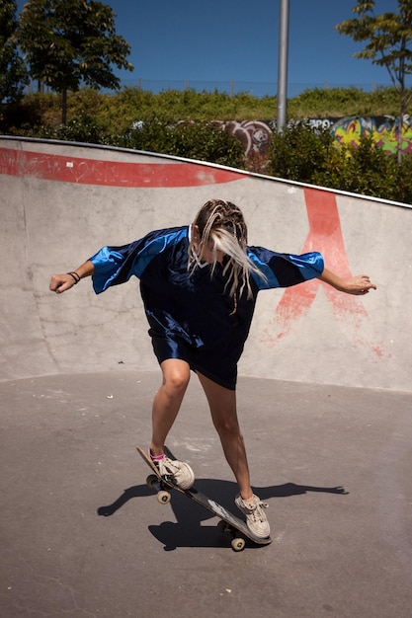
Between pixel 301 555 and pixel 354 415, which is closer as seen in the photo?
pixel 301 555

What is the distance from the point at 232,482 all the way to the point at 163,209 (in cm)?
415

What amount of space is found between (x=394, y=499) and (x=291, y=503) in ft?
2.03

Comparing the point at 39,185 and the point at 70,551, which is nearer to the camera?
the point at 70,551

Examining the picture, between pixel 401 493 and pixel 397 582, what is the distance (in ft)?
3.47

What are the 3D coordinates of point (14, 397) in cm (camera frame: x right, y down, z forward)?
(-166, 77, 550)

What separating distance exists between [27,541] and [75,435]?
157 cm

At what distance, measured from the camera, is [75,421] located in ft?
16.2

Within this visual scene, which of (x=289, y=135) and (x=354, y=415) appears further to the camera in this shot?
(x=289, y=135)

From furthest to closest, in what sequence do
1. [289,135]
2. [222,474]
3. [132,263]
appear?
[289,135], [222,474], [132,263]

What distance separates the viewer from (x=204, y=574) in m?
2.83

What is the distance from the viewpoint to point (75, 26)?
27.9 meters

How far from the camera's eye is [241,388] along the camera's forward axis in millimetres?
6117

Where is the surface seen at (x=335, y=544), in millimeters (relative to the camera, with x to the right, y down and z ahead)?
(644, 1172, 3152)

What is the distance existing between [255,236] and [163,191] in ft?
3.98

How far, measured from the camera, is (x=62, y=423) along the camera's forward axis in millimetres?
4871

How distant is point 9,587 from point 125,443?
1909mm

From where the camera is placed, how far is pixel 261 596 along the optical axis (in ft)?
8.73

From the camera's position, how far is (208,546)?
3125 millimetres

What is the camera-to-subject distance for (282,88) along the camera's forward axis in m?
13.3

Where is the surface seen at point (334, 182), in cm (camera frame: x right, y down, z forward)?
(203, -201, 1002)

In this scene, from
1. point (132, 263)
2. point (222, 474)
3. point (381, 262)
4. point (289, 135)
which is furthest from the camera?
point (289, 135)

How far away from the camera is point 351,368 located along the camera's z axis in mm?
6449
